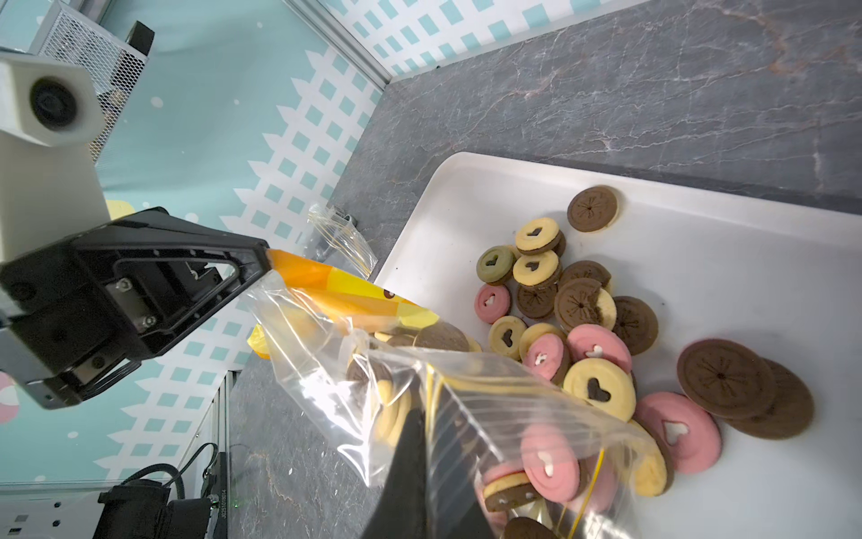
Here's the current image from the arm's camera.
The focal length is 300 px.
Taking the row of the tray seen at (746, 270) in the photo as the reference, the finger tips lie below it.
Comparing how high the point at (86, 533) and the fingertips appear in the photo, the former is lower.
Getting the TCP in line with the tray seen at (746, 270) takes 15.5 cm to the right and 1.9 cm up.
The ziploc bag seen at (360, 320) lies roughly 7.2 cm from the fingertips.
